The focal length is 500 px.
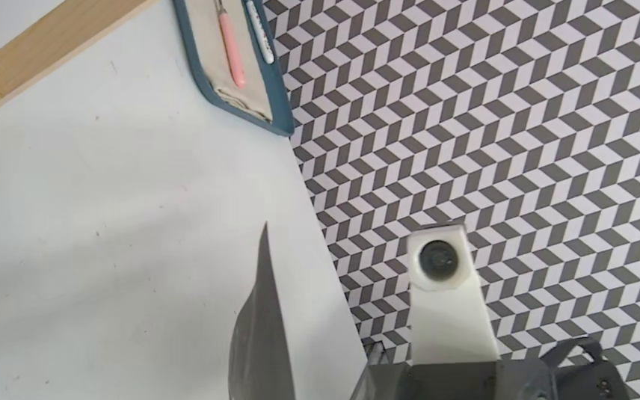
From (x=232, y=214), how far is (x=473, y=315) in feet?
0.93

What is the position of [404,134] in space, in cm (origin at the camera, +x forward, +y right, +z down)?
(74.1, 12.1, -8.6)

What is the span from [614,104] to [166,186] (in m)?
0.57

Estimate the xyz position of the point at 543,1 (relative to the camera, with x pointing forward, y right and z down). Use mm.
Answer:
(671, 280, -234)

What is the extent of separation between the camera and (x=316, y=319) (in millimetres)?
621

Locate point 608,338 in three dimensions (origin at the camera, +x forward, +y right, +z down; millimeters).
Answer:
(714, 390, 178)

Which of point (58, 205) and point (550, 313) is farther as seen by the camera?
point (550, 313)

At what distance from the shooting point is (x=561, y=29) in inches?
26.43

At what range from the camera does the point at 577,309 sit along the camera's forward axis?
71.9 centimetres

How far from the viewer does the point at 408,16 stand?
2.348 feet

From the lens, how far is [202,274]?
16.62 inches

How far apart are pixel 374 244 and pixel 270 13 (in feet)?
1.19

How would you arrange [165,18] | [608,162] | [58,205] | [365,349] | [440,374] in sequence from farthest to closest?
[365,349], [608,162], [165,18], [58,205], [440,374]

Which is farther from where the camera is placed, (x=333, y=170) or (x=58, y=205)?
(x=333, y=170)

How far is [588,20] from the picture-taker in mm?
662

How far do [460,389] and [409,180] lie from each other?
498 mm

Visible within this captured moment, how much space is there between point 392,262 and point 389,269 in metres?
0.01

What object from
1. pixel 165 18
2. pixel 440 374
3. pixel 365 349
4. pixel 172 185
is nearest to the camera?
pixel 440 374

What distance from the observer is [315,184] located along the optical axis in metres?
0.78

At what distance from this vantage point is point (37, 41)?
249 mm

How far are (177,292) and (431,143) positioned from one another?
46.5 cm

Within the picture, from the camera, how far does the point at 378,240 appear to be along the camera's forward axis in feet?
2.54
